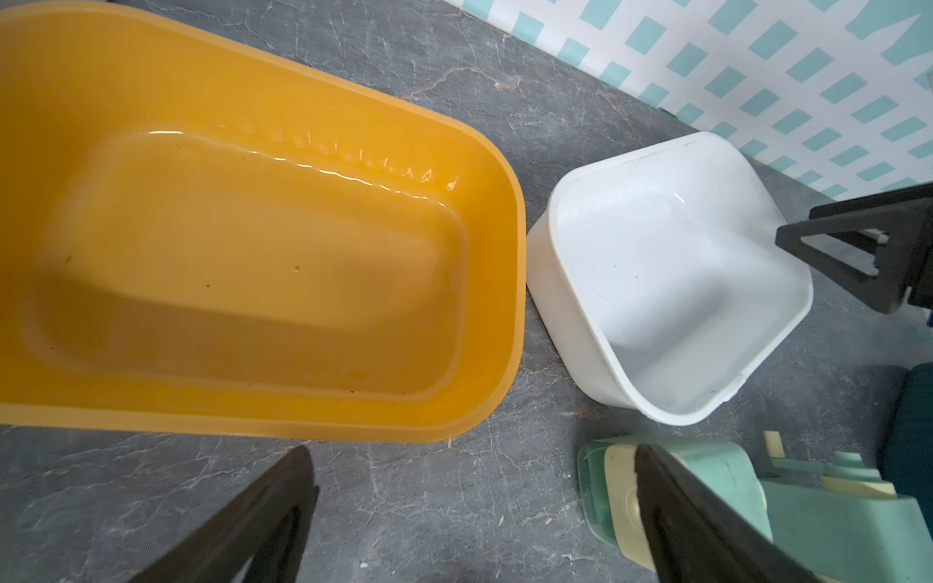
Would the yellow tub @ (x=264, y=231) remain out ahead of the end effector after it moves 2 inches forward?
(a) No
(b) Yes
(b) Yes
in gripper-cam coordinates, is the yellow tub @ (x=264, y=231) an up move or a down move?
(a) down
(b) up
(b) up
How far forward along the gripper's axis does the white bin @ (x=668, y=292) sit relative to the gripper's fingertips?
(a) 5 inches
(b) 8 inches
(c) 12 inches
(b) 8 inches
lateral offset of the white bin @ (x=668, y=292) from the gripper fingers?
(a) 7 inches to the left
(b) 7 inches to the right
(b) 7 inches to the right
Left or right of the claw is the yellow tub @ (x=264, y=231)?
(a) right
(b) left
(b) left
